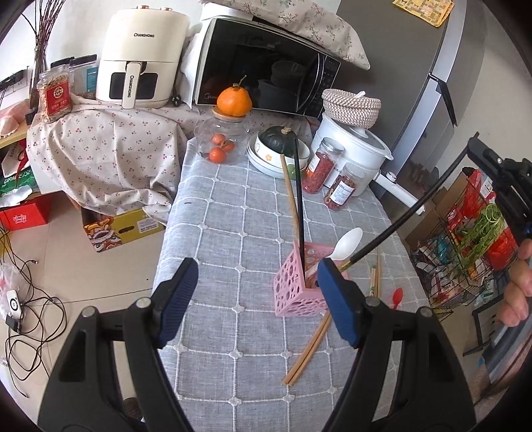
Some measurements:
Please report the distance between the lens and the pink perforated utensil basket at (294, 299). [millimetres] approx. 231 millimetres
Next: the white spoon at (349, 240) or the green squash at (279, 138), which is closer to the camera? the white spoon
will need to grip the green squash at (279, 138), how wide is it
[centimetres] approx. 9.4 centimetres
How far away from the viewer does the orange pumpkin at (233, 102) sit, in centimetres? approx. 40.5 centimetres
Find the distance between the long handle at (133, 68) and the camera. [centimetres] approx. 31.0 centimetres
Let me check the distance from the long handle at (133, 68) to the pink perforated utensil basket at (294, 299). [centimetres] approx. 53.6 centimetres
